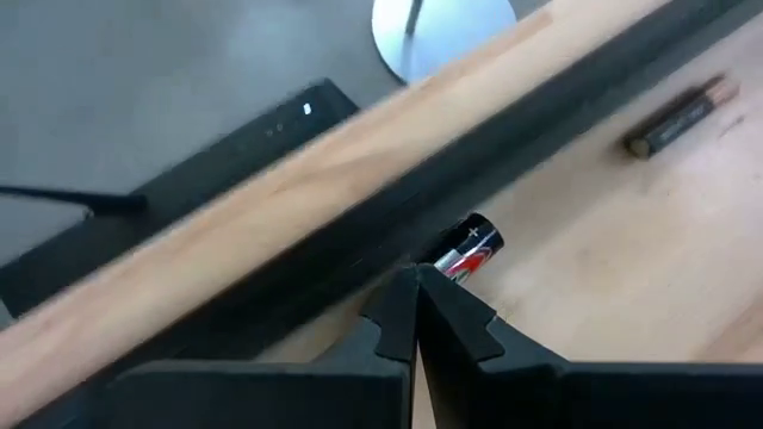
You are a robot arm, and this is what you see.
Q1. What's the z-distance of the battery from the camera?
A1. 0.100 m

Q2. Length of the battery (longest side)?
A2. 0.019 m

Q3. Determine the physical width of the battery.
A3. 0.013 m

